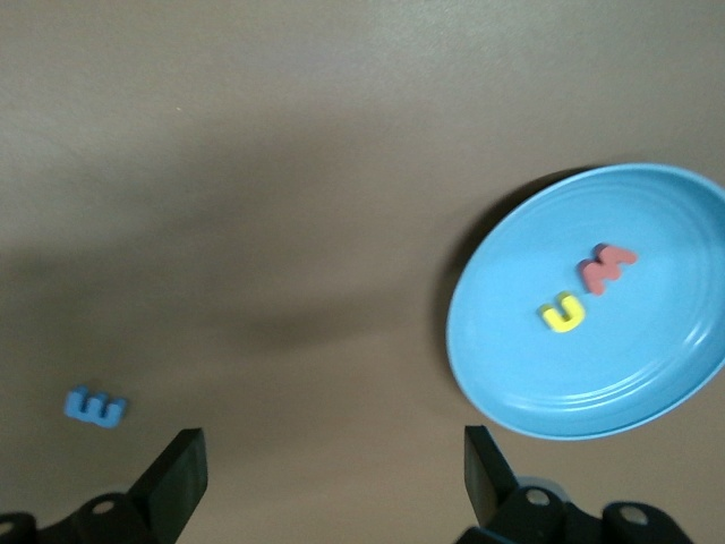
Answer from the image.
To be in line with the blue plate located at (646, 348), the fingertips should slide 21.4cm to the right.
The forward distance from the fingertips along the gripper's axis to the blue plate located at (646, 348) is 14.5cm.
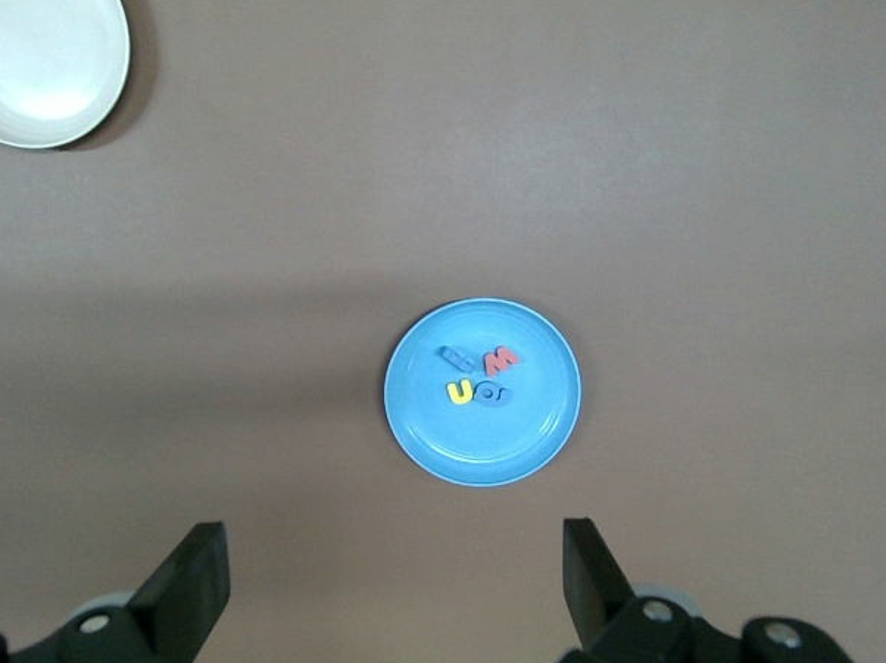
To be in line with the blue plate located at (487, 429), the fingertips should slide 7.1cm to the right.
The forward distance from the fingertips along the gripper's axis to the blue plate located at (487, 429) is 42.5cm.
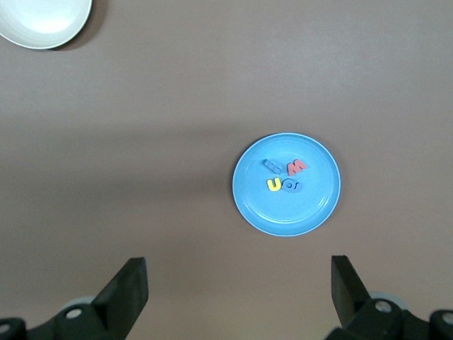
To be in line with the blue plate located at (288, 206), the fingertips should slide 6.8cm to the right.
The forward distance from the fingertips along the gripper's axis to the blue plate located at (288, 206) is 42.5cm.
